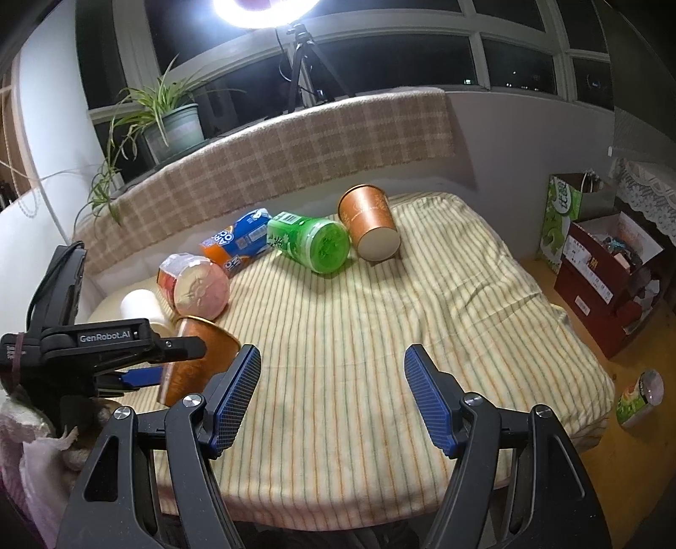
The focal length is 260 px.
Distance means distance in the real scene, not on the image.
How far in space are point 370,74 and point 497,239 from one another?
1.053 meters

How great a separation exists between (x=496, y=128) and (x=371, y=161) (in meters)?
0.271

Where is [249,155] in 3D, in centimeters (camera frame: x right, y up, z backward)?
(-14.1, 20.9, -38.3)

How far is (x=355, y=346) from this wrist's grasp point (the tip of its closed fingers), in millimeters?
105

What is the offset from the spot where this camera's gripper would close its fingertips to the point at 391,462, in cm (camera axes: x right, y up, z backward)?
(3.8, -8.7, -1.4)

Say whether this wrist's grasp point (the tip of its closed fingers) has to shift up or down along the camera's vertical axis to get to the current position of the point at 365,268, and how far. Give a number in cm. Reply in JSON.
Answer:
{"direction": "up", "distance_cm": 5.1}

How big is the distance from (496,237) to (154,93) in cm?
71.9

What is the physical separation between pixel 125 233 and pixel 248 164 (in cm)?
33.2

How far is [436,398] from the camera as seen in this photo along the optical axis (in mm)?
78

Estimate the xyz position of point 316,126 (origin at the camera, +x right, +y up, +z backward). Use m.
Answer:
(-0.028, 0.249, -0.365)

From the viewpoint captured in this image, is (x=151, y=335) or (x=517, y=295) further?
(x=517, y=295)

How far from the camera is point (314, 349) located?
0.778 feet

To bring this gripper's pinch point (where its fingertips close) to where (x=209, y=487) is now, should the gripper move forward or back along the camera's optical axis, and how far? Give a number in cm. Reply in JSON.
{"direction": "back", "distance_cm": 8.7}

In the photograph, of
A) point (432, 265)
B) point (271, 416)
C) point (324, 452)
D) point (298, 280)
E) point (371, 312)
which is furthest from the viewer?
point (298, 280)

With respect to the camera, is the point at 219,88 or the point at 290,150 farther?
the point at 219,88

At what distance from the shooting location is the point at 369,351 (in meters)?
0.221

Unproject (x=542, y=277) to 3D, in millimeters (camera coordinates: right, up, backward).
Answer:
(538, 9, -512)

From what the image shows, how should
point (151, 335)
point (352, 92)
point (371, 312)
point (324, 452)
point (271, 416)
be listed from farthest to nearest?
point (352, 92) > point (371, 312) > point (271, 416) > point (324, 452) > point (151, 335)

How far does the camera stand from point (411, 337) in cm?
21.7

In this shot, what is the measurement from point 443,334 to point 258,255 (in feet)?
1.000

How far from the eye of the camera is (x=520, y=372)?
0.156 metres

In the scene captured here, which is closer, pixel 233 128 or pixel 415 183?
pixel 415 183

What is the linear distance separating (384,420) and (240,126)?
126.2cm

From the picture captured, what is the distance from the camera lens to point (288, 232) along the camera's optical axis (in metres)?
0.323

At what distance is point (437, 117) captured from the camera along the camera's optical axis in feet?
1.167

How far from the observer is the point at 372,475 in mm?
138

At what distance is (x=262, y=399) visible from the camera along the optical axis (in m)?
0.207
